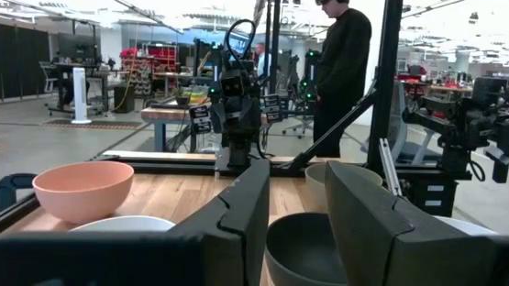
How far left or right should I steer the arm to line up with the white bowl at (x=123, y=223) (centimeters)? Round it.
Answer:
left by 21 centimeters
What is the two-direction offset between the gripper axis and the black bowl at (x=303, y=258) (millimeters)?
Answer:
right by 28 millimeters, then down by 266 millimeters
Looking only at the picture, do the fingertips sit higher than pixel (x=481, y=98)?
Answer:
no
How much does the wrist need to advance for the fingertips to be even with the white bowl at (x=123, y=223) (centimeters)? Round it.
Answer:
22 centimeters
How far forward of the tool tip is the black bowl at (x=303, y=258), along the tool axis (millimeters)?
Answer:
230 millimeters
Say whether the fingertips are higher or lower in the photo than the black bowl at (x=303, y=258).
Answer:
higher
